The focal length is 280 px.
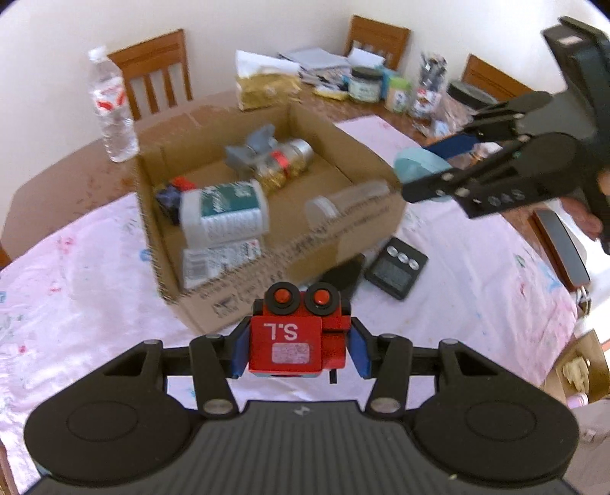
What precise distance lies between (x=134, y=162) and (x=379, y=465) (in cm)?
37.1

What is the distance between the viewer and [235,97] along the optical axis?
573mm

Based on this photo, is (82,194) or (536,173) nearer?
(536,173)

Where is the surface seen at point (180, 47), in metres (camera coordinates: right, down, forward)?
(-0.496, -0.856, 0.848)

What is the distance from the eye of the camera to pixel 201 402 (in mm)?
61

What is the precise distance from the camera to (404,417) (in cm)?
5.6

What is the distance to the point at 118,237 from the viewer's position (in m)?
0.31

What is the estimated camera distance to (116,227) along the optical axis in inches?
12.62

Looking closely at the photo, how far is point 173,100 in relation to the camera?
3.288 ft

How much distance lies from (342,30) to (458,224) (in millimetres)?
1516

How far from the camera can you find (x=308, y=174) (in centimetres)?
36.5

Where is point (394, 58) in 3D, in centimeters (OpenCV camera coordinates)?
(43.9, -94.3, 105.8)

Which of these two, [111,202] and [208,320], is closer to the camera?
[208,320]

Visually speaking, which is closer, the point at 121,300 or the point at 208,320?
the point at 208,320

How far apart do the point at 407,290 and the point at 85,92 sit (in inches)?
51.45

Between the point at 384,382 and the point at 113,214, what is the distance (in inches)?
15.80

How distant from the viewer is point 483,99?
315 mm

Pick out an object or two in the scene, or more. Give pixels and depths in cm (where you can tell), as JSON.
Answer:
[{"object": "water bottle", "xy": [112, 107]}, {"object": "red toy car", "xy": [299, 339], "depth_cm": 12.9}, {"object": "cardboard box", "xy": [343, 225], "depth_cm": 23.9}, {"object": "white bottle", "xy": [223, 213], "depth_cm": 24.9}, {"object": "blue case", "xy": [417, 162], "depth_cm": 20.1}, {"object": "black timer", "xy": [396, 269], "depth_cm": 29.0}]
